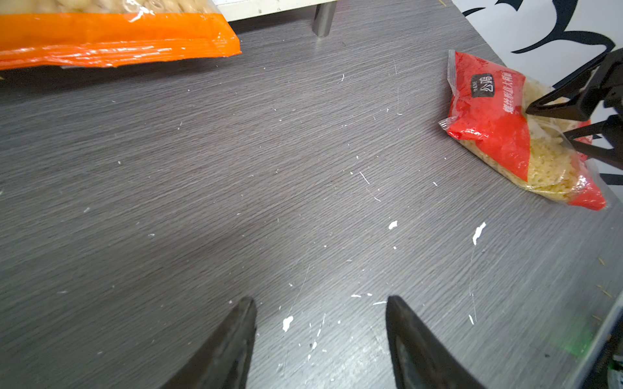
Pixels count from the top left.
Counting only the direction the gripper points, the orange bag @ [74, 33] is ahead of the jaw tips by 9cm.
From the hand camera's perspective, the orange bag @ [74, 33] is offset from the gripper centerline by 11cm up.
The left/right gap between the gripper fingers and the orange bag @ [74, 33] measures 14cm to the left.
